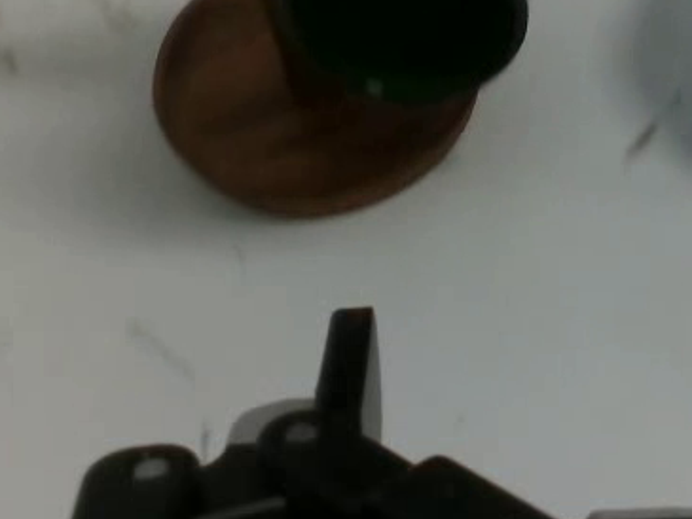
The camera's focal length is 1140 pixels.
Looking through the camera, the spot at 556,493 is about 40.7 centimeters away.
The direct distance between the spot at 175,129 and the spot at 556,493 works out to 21.6 centimeters.
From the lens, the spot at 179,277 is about 47.1 centimeters away.
